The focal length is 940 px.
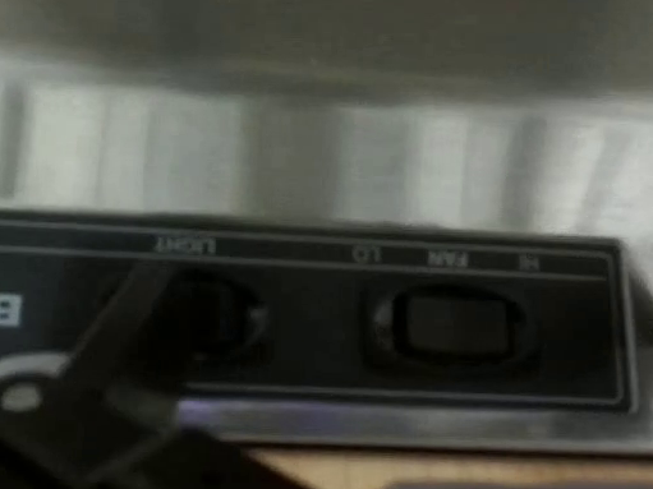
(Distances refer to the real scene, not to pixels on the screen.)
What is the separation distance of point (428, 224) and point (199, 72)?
0.161 ft

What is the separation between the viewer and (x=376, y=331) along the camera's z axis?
16.3 centimetres

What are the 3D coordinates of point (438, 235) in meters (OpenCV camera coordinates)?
(0.020, -0.002, 0.169)

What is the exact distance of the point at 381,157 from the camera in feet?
0.558

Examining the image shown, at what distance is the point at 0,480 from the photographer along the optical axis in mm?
110

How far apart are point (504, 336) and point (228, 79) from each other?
6.6 cm

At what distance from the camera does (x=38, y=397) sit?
0.109m

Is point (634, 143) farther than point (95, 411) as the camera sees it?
Yes

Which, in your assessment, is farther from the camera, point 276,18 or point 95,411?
point 276,18

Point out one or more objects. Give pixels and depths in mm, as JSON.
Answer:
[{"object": "light switch", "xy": [234, 317], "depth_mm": 159}, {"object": "fan switch", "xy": [456, 324], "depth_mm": 163}]

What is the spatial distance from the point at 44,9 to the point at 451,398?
95 mm

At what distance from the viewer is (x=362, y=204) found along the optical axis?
16.8 cm

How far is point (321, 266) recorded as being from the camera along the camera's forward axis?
0.540ft

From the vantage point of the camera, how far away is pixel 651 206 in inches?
6.97

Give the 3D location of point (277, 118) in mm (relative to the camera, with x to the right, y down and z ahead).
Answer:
(-9, -23, 168)

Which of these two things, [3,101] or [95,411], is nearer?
[95,411]

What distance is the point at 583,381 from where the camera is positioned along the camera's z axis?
0.169 metres

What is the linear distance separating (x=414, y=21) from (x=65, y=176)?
0.215 ft
